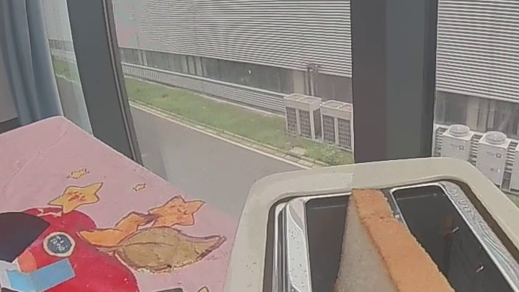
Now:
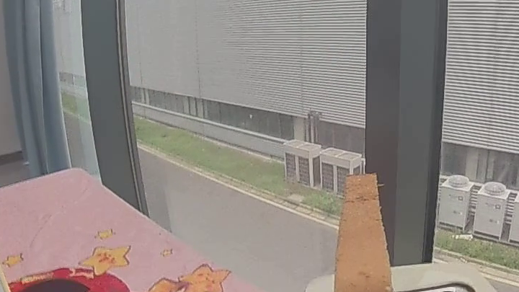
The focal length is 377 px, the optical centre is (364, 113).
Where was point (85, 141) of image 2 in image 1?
[78, 103]
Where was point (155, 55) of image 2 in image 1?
[148, 16]
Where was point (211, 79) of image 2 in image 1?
[200, 36]
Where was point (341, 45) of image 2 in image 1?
out of view
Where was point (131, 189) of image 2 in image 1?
[125, 147]
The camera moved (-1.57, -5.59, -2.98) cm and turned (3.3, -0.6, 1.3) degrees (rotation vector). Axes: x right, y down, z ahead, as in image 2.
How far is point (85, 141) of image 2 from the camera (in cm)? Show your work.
Match in image 1: (78, 103)
Lens distortion: too large to triangulate
Depth by eye ≈ 194.4 cm
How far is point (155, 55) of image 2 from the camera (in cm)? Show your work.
Match in image 1: (148, 16)
Lens distortion: too large to triangulate
Depth by eye ≈ 136.6 cm
